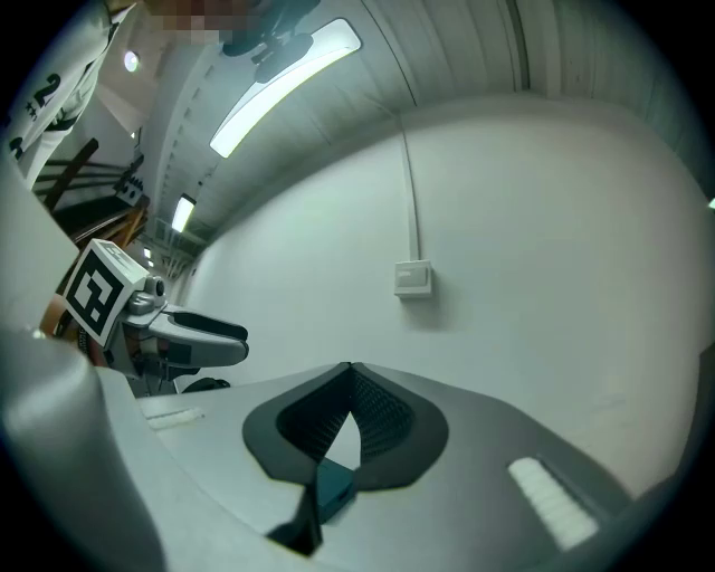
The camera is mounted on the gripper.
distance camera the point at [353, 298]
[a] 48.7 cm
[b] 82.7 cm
[a]
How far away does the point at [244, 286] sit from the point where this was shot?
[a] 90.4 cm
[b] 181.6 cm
[a]
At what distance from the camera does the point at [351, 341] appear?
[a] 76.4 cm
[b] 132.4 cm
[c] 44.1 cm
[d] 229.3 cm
[c]
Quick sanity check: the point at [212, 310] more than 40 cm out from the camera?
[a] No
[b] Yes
[b]
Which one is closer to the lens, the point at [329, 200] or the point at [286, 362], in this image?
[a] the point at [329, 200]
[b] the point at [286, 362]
[b]
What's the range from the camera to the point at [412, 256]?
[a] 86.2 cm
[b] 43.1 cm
[b]
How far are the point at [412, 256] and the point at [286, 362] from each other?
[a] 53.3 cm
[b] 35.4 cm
[a]
